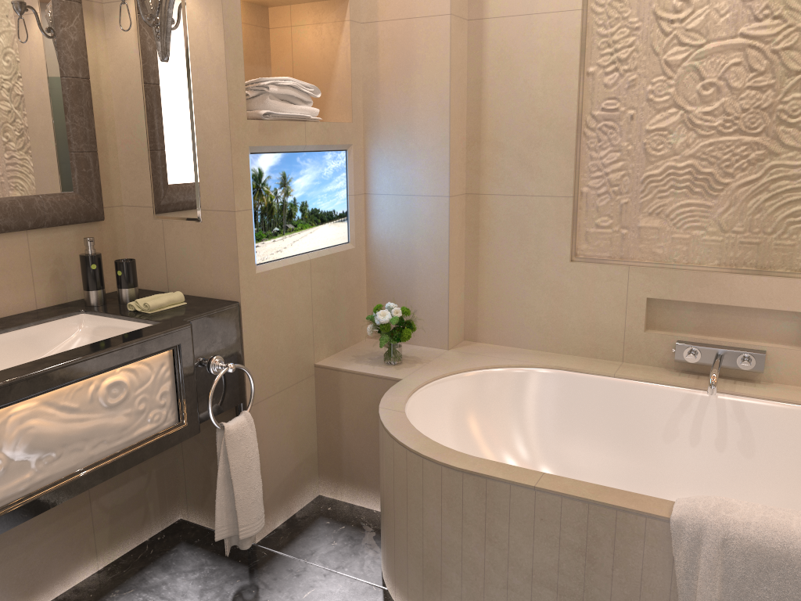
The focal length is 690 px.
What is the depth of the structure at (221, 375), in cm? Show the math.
Endpoints: (233, 363), (220, 429)
True size: about 20.5 cm
Size in the image = sqrt((233 - 220)^2 + (429 - 363)^2) = 67 px
Depth = focal length * true size / size in the image = 690 * 20.5 / 67 = 211.1 cm
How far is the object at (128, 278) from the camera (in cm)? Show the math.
Endpoints: (122, 258), (126, 304)
True size: about 14.4 cm
Size in the image = sqrt((126 - 122)^2 + (304 - 258)^2) = 46 px
Depth = focal length * true size / size in the image = 690 * 14.4 / 46 = 216.0 cm
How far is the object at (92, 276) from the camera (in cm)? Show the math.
Endpoints: (88, 237), (96, 306)
True size: about 21.3 cm
Size in the image = sqrt((96 - 88)^2 + (306 - 237)^2) = 69 px
Depth = focal length * true size / size in the image = 690 * 21.3 / 69 = 213.0 cm
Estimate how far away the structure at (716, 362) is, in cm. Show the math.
Endpoints: (674, 358), (763, 369)
True size: about 29.7 cm
Size in the image = sqrt((763 - 674)^2 + (369 - 358)^2) = 90 px
Depth = focal length * true size / size in the image = 690 * 29.7 / 90 = 227.7 cm
